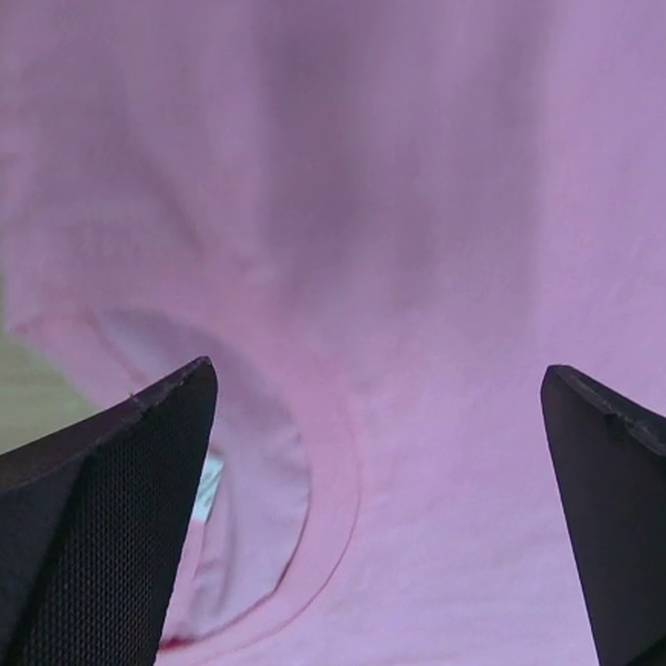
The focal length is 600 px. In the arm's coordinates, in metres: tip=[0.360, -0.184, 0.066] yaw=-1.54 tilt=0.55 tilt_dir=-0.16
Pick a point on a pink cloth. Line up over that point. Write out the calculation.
Pink cloth: pixel (393, 173)
Going straight down, the gripper lands at: (367, 304)
Offset right in the picture ≈ 0.009 m
Offset up in the picture ≈ 0.043 m
Picture right, in the arm's axes = (cos(yaw), sin(yaw)) = (cos(-1.54), sin(-1.54)) = (0.031, -1.000)
Picture up, in the arm's axes = (-sin(yaw), cos(yaw)) = (1.000, 0.031)
Move = offset right * picture right + offset up * picture up = 0.009 * (0.031, -1.000) + 0.043 * (1.000, 0.031) = (0.043, -0.008) m
Target = tip + move = (0.360, -0.184) + (0.043, -0.008) = (0.403, -0.192) m
Length of the move = sqrt(0.043^2 + (-0.008)^2) = 0.044 m
Lined up before the move (within 0.02 m)? 0.044 >= 0.02, so no
